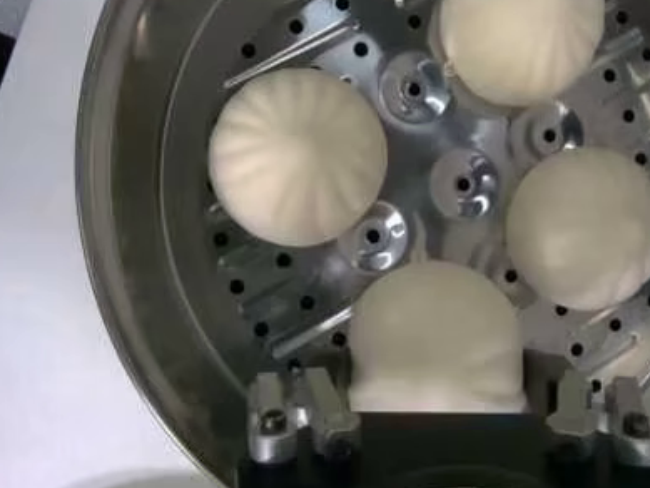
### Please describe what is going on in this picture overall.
The camera looks down into a round metal steamer with a perforated base, where several pale, rounded buns are sitting. Part of a black and grey gripper shows along the bottom edge, close to one of the buns. A white area is visible outside the rim on the left.

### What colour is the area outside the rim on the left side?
The area on the left is white.

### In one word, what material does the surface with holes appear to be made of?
Metal

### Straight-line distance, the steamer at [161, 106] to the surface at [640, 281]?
22.6 centimeters

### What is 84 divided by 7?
It is 12

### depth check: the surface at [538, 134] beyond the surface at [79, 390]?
nope

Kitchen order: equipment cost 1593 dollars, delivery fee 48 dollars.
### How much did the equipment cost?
1593 dollars

